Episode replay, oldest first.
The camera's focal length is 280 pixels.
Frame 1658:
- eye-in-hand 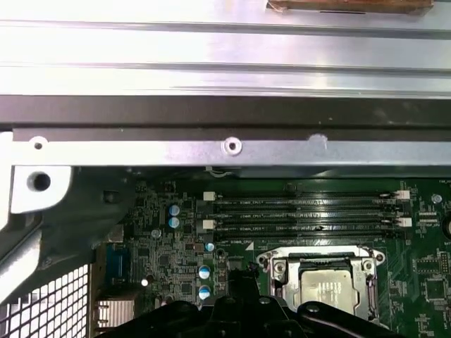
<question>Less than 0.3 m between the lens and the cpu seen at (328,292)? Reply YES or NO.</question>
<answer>YES.</answer>
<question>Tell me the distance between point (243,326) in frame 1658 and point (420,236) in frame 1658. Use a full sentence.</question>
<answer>The real-world distance between point (243,326) in frame 1658 and point (420,236) in frame 1658 is approximately 0.203 m.</answer>
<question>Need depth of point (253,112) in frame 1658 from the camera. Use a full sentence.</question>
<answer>The camera is separated from point (253,112) in frame 1658 by 0.074 m.</answer>
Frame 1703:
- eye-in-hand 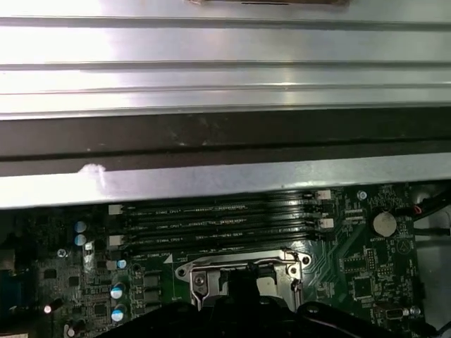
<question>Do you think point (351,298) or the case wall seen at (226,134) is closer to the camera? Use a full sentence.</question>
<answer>Between point (351,298) and the case wall seen at (226,134), the one closer to the camera is the case wall seen at (226,134).</answer>
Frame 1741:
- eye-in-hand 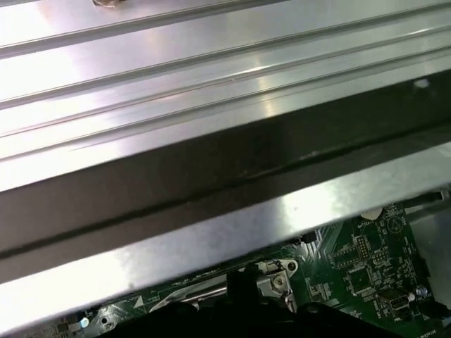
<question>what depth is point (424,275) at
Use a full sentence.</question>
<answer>Point (424,275) is at a depth of 0.205 m.</answer>
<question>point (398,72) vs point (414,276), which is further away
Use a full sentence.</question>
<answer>In terms of distance to the camera, between point (398,72) and point (414,276) the larger belongs to point (398,72).</answer>
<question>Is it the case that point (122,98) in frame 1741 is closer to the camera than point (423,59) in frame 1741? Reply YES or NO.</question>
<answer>YES.</answer>
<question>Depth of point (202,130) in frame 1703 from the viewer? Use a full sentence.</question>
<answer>The estimated depth of point (202,130) in frame 1703 from the camera is 0.062 m.</answer>
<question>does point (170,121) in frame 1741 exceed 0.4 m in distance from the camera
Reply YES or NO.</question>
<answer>NO.</answer>
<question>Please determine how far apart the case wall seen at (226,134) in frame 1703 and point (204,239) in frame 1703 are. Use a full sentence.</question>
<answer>A string stretched from the case wall seen at (226,134) in frame 1703 to point (204,239) in frame 1703 would measure 0.159 m.</answer>
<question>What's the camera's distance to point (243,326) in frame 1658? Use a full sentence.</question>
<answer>The range from the camera to point (243,326) in frame 1658 is 0.098 m.</answer>
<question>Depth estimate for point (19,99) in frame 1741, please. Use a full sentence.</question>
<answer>The depth of point (19,99) in frame 1741 is 0.200 m.</answer>
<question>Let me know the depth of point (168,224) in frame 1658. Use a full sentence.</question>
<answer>Point (168,224) in frame 1658 is at a depth of 0.220 m.</answer>
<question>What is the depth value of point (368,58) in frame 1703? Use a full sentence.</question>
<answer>In camera coordinates, point (368,58) in frame 1703 has a depth of 0.259 m.</answer>
